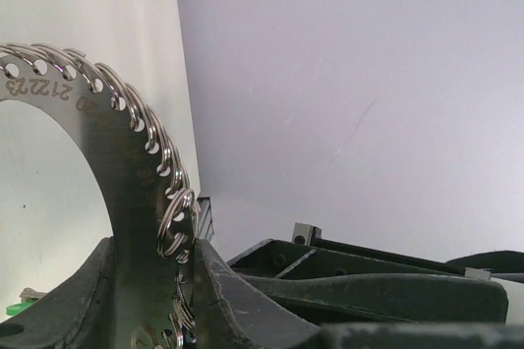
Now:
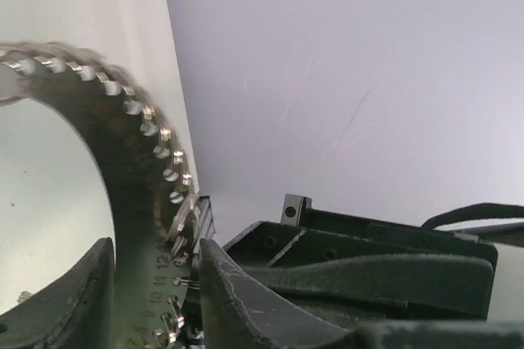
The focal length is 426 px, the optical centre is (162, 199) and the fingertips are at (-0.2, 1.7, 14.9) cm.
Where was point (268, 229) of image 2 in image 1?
[279, 248]
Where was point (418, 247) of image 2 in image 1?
[429, 268]
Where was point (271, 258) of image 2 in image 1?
[280, 272]
